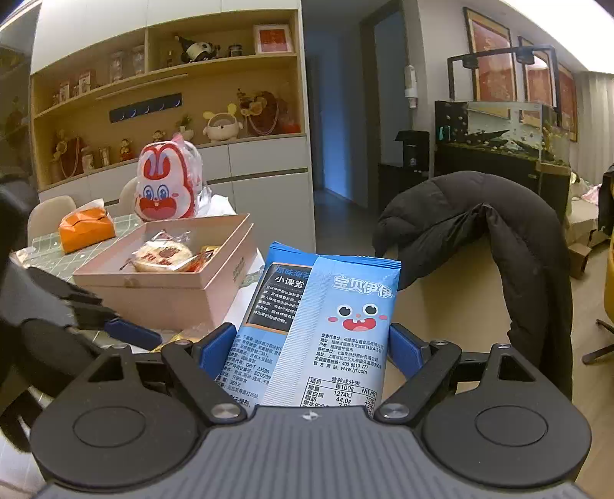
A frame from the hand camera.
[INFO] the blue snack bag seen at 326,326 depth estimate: 12 cm
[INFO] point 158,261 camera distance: 32 cm
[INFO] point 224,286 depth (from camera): 30 cm
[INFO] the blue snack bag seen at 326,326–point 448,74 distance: 251 cm
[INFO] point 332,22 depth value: 238 cm
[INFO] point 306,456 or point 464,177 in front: point 306,456
